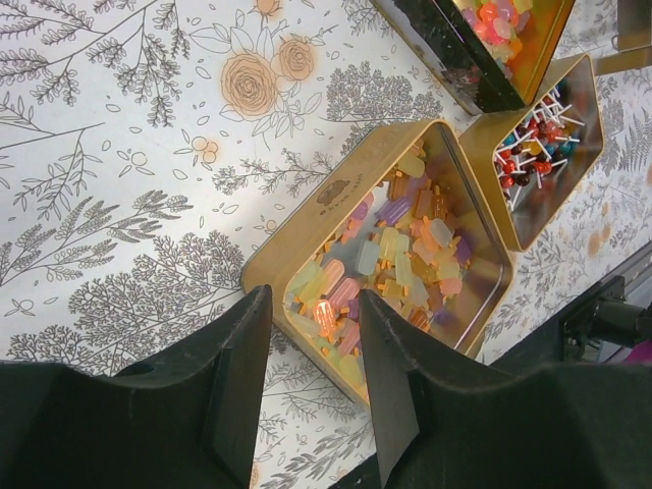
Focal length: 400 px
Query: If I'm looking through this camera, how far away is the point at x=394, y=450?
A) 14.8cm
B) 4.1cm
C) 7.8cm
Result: C
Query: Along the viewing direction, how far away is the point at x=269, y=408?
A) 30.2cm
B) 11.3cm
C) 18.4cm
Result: A
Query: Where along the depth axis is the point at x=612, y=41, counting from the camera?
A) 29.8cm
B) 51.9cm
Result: B
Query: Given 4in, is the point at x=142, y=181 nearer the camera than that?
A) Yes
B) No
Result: B
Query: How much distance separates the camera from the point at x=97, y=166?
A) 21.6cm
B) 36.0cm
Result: A
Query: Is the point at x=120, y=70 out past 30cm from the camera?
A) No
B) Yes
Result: A
